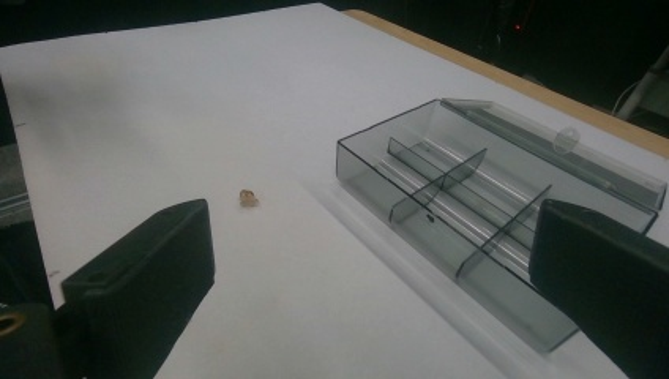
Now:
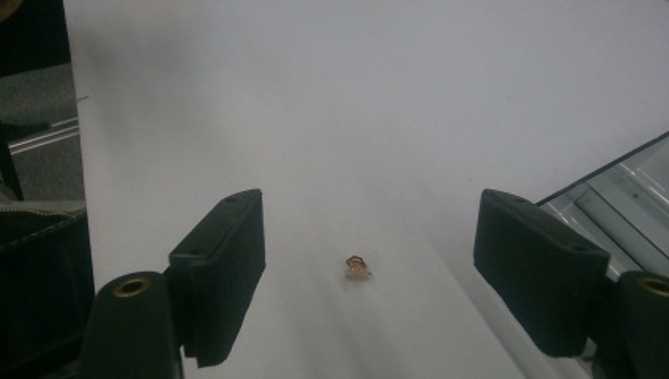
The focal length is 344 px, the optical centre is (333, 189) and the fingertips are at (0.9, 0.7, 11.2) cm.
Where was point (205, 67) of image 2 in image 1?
[130, 102]
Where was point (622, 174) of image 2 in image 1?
[420, 139]
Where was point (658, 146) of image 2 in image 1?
[430, 109]
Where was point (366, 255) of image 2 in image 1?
[254, 190]
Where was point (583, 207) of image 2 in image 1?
[398, 156]
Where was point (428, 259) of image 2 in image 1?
[298, 191]
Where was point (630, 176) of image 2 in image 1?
[425, 140]
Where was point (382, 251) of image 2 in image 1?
[266, 190]
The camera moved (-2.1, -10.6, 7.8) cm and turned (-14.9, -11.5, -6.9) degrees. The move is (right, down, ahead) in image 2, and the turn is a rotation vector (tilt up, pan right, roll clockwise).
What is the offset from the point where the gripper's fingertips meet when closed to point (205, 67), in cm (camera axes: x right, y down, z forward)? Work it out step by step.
In image 1: (130, 102)
Lens distortion: small
Corrected for the turn = (130, 102) rotated by (14.9, 11.5, 6.9) degrees = (215, -10)
Shift in y = -10 - 67 = -77 px
Pixels from centre = -10 - 189 = -199 px
Depth = (focal length · move down - pixels from centre · move ahead) / shift = (344 · (-10.6) - (-199) · 7.8) / (-77) = (-3646.4 - (-1552.2)) / (-77) = -2094.2 / (-77) = 27.2 cm
Right of the camera = (x - centre x) · depth / focal length = (205 - 333) · 27.2 / 344 = -10.1 cm
Down from the camera = (y - centre y) · depth / focal length = (67 - 189) · 27.2 / 344 = -9.6 cm
Offset = (right, down, depth) - fingertips = (-10.1, -9.6, 27.2) - (0.9, 0.7, 11.2) = (-11.0, -10.3, 16.0) cm
Between the fingers? no
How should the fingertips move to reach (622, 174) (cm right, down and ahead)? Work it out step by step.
In image 1: (420, 139)
Lens distortion: small
Corrected for the turn = (420, 139) rotated by (14.9, 11.5, 6.9) degrees = (521, 51)
Shift in y = 51 - 174 = -123 px
Pixels from centre = 51 - 189 = -138 px
Depth = (focal length · move down - pixels from centre · move ahead) / shift = (344 · (-10.6) - (-138) · 7.8) / (-123) = (-3646.4 - (-1076.4)) / (-123) = -2570 / (-123) = 20.9 cm
Right of the camera = (x - centre x) · depth / focal length = (622 - 333) · 20.9 / 344 = 17.6 cm
Down from the camera = (y - centre y) · depth / focal length = (174 - 189) · 20.9 / 344 = -0.9 cm
Offset = (right, down, depth) - fingertips = (17.6, -0.9, 20.9) - (0.9, 0.7, 11.2) = (16.7, -1.6, 9.7) cm
Between the fingers? no
